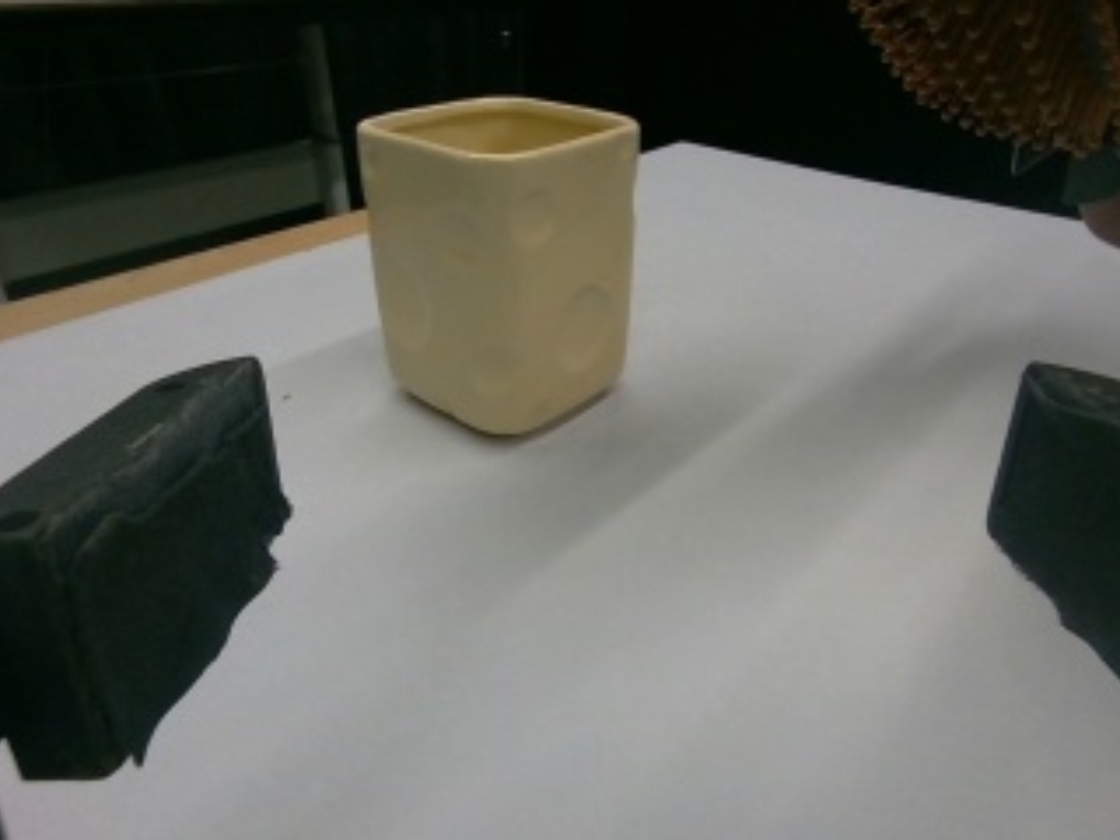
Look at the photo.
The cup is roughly 9.6 centimetres across.
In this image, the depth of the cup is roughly 23.4 centimetres.
